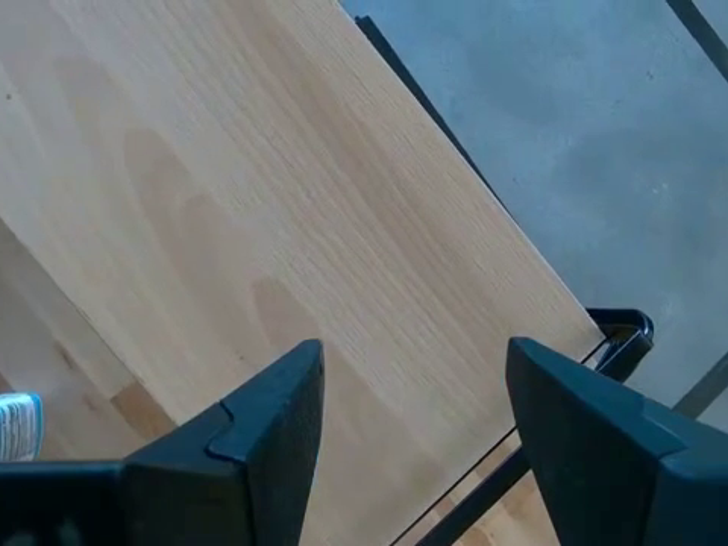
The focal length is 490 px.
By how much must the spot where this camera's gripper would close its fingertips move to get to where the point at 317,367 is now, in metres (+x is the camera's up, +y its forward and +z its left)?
(0.001, -0.015, 0.022)

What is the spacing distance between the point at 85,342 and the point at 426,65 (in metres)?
1.181

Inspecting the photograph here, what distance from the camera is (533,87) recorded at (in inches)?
53.06

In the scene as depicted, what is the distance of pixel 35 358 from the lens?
36.0 cm

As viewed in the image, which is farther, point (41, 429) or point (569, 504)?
point (41, 429)

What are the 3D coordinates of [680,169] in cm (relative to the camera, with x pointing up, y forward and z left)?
(30.3, 139.8, -92.3)

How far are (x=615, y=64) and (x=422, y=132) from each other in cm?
143.0

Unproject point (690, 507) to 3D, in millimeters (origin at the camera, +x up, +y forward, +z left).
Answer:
(-26, 53, -36)

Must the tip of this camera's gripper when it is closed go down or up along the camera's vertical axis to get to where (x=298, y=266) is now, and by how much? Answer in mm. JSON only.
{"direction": "up", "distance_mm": 22}

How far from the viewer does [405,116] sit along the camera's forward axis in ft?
0.846

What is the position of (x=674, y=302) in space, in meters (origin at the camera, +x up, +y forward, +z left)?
(-0.084, 1.365, -0.883)

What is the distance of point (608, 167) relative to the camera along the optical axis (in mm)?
1362

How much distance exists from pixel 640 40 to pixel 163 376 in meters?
1.657

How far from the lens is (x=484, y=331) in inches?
10.02

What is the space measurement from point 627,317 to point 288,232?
0.192 metres

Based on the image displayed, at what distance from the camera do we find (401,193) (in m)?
0.254

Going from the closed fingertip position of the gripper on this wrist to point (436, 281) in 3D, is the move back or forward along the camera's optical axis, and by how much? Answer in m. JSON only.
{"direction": "forward", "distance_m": 0.145}

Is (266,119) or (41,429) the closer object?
(266,119)

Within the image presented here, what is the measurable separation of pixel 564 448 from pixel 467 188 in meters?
0.195

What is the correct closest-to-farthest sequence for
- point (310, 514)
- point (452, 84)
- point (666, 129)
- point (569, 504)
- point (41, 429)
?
1. point (569, 504)
2. point (310, 514)
3. point (41, 429)
4. point (452, 84)
5. point (666, 129)

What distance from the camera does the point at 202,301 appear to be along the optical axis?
0.781 feet

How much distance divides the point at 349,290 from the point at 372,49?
0.421ft

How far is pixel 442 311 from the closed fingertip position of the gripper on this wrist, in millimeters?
146

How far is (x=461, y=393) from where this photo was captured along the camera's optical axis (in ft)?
0.822

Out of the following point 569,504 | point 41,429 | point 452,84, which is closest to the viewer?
point 569,504

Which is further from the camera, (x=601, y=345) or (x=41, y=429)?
(x=41, y=429)

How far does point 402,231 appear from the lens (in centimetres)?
25.3
